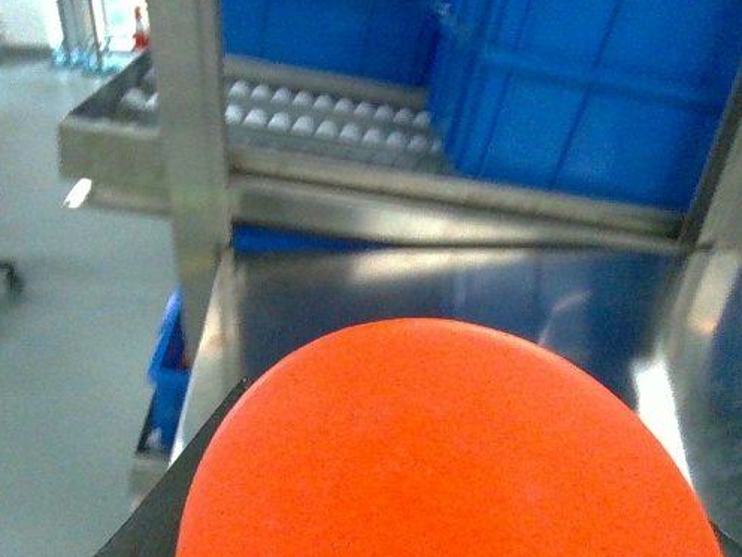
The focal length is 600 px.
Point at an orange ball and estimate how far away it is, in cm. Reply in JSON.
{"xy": [450, 481], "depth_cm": 6.2}
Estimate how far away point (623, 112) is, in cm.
73.1
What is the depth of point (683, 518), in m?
0.061
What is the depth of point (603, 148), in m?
0.757
